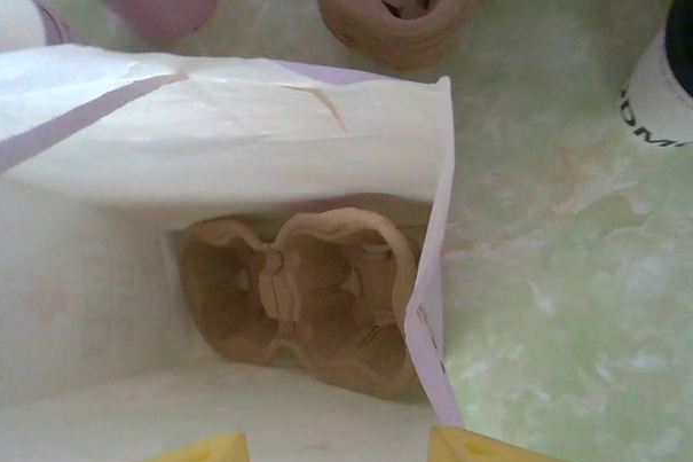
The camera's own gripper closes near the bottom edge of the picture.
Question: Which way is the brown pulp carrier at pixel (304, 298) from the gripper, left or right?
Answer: Going by the photo, left.

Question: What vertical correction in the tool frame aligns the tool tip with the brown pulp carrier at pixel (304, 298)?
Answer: It's 6 cm down in the gripper's frame.

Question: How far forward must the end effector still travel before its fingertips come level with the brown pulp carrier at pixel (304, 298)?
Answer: About 18 cm.

